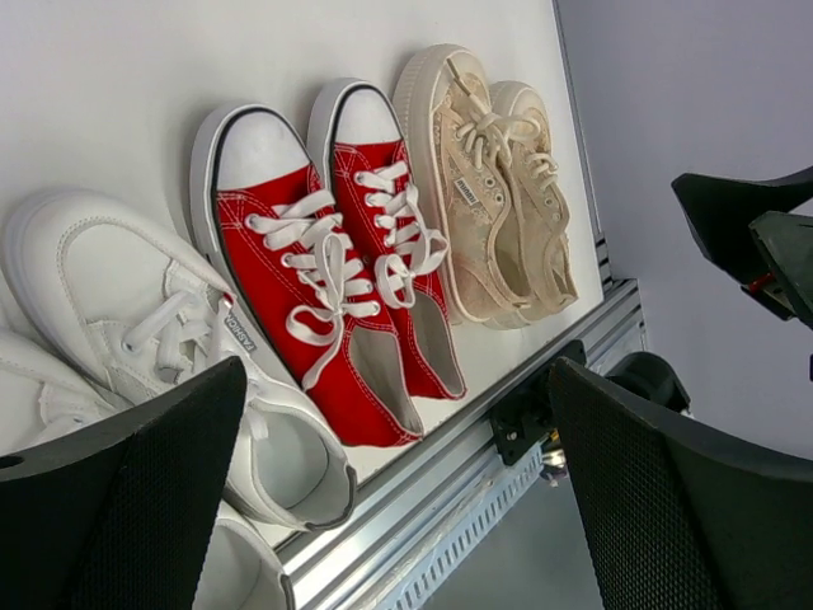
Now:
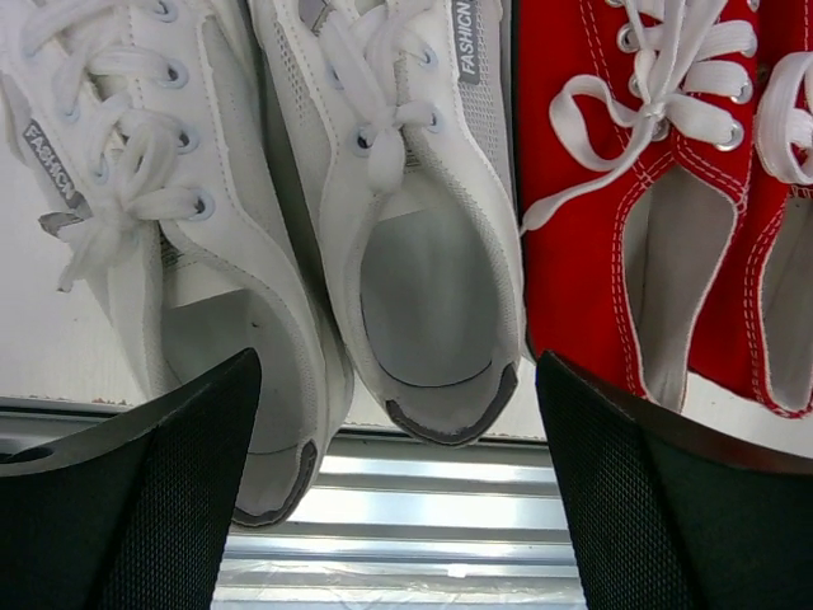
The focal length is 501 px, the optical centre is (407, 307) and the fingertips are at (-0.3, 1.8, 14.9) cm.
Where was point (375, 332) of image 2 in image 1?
[271, 490]
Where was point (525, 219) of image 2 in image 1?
[303, 384]
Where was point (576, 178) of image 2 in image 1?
[318, 353]
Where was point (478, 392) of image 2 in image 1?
[337, 486]
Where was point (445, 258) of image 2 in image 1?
[277, 429]
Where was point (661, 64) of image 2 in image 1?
[330, 292]
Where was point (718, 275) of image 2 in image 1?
[402, 361]
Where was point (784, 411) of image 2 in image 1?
[457, 397]
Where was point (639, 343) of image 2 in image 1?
[389, 409]
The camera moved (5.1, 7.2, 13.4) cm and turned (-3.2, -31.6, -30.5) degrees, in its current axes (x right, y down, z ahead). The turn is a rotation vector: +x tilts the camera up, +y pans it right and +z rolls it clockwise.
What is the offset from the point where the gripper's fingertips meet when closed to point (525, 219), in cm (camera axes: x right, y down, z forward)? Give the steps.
Match in image 1: (303, 384)
Lens distortion: small
Corrected for the turn = (303, 384) rotated by (3.2, 31.6, 30.5) degrees = (556, 368)
Parallax in y = 368 - 219 = 149 px
Pixels from centre = 368 - 307 = 61 px
Depth = (focal length * move down - pixels from centre * move ahead) / parallax = (501 * 7.2 - 61 * 13.4) / 149 = (3607.2 - 817.4) / 149 = 2789.8 / 149 = 18.7 cm
Right of the camera = (x - centre x) * depth / focal length = (525 - 407) * 18.7 / 501 = 4.4 cm
Down from the camera = (y - centre y) * depth / focal length = (219 - 307) * 18.7 / 501 = -3.3 cm
From the fingertips = (right, down, depth) - fingertips = (4.4, -3.3, 18.7) - (-0.3, 1.8, 14.9) = (4.7, -5.1, 3.8) cm
If I closed now, would that point be between the fingertips? no
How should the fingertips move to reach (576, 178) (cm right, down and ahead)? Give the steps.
Match in image 1: (318, 353)
Lens distortion: small
Corrected for the turn = (318, 353) rotated by (3.2, 31.6, 30.5) degrees = (586, 349)
Parallax in y = 349 - 178 = 171 px
Pixels from centre = 349 - 307 = 42 px
Depth = (focal length * move down - pixels from centre * move ahead) / parallax = (501 * 7.2 - 42 * 13.4) / 171 = (3607.2 - 562.8) / 171 = 3044.4 / 171 = 17.8 cm
Right of the camera = (x - centre x) * depth / focal length = (576 - 407) * 17.8 / 501 = 6.0 cm
Down from the camera = (y - centre y) * depth / focal length = (178 - 307) * 17.8 / 501 = -4.6 cm
From the fingertips = (right, down, depth) - fingertips = (6.0, -4.6, 17.8) - (-0.3, 1.8, 14.9) = (6.3, -6.4, 2.9) cm
If I closed now, would that point be between the fingertips? no
